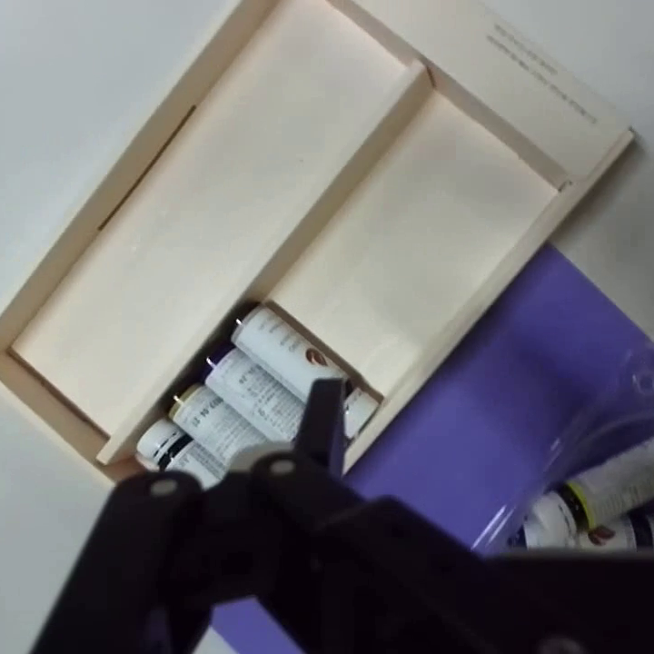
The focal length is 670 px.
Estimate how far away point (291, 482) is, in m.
0.111
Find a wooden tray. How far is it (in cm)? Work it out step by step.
Pixel: (371, 148)
Opposite edges: (148, 119), (440, 363)
Apparent size = √((440 - 148)² + (363 - 119)²) = 381 px
True size ≈ 18.2 cm
Distance from the camera = focal length · true size / apparent size = 670 · 18.2 / 381 = 32.0 cm
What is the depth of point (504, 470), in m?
0.331
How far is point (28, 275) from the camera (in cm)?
32.3
